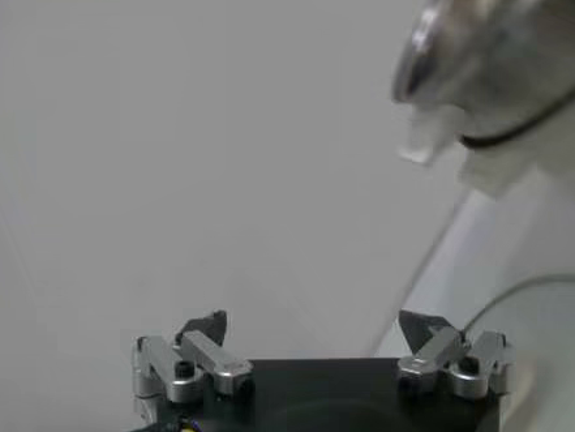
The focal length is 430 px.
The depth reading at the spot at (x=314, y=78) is 64.7cm.
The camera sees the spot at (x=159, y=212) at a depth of 69.5cm.
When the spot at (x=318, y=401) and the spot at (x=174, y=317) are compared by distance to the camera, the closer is the spot at (x=318, y=401).
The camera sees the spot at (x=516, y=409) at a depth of 35.9cm.
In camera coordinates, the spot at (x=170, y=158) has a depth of 67.7cm.
